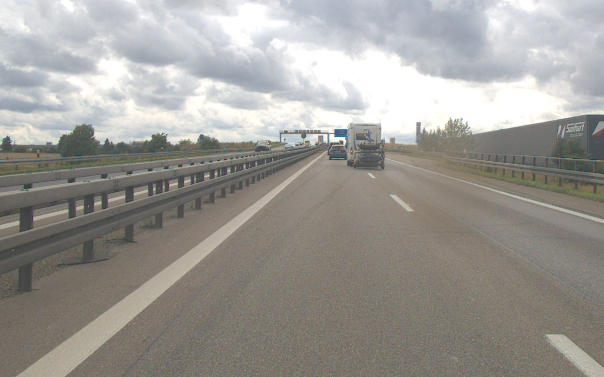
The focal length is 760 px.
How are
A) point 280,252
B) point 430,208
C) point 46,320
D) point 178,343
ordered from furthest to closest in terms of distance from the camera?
point 430,208 → point 280,252 → point 46,320 → point 178,343

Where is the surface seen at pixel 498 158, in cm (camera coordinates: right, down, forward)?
(1138, -164, 4344)

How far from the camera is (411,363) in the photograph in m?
5.41

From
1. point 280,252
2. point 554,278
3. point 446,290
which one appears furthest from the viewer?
point 280,252

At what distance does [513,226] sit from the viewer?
14529mm

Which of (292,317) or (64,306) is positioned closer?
(292,317)

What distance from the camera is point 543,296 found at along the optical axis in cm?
779

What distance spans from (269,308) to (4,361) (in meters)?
2.39

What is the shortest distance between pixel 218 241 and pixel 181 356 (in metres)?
6.67

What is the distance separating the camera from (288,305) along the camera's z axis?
7313 millimetres

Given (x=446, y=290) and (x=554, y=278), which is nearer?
(x=446, y=290)

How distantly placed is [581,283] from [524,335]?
2.76 metres

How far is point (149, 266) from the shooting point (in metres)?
9.81

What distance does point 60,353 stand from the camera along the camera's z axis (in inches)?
228

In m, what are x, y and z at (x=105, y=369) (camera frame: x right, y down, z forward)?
(-1.35, 1.18, 5.43)

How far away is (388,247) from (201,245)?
2.81 m

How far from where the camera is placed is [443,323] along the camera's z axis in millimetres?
6676

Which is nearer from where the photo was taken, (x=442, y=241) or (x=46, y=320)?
(x=46, y=320)

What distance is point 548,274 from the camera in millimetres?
9048

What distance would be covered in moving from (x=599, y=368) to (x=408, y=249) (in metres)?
6.10

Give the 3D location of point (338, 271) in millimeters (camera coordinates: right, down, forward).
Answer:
(445, 964, 9290)

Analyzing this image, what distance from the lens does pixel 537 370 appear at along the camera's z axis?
17.3 feet

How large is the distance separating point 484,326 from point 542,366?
1.17 m
